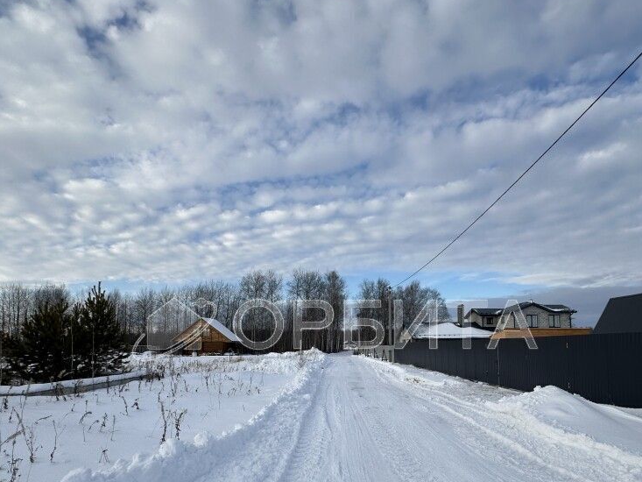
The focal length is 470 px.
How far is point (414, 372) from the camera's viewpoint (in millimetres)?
27894

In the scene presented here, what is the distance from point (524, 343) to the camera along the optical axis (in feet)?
53.9

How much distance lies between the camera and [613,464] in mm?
6408

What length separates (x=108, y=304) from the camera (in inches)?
890

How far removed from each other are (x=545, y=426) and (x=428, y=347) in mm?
22658

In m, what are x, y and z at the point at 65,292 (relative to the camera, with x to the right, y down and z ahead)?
(-43.29, 8.66, 81.22)

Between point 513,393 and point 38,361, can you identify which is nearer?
point 513,393

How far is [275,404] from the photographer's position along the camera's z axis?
1155 centimetres

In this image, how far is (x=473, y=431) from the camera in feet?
29.4

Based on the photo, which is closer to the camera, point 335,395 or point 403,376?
point 335,395

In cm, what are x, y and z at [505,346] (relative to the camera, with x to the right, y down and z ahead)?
(709, 403, 1782)

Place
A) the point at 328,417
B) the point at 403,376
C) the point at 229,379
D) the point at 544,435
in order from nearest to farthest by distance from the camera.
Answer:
the point at 544,435
the point at 328,417
the point at 229,379
the point at 403,376

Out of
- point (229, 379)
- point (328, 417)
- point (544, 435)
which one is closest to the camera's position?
point (544, 435)

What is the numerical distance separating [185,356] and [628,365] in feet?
165

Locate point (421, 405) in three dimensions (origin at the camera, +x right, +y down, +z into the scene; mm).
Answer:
(2756, 4470, 12762)

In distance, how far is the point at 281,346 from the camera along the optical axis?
78.3 m

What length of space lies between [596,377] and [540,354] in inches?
113

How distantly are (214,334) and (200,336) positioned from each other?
175cm

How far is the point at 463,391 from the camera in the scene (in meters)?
16.7

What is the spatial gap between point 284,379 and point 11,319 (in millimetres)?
58516

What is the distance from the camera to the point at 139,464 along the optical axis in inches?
209

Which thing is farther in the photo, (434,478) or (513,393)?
(513,393)

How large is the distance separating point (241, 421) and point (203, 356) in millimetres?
45334
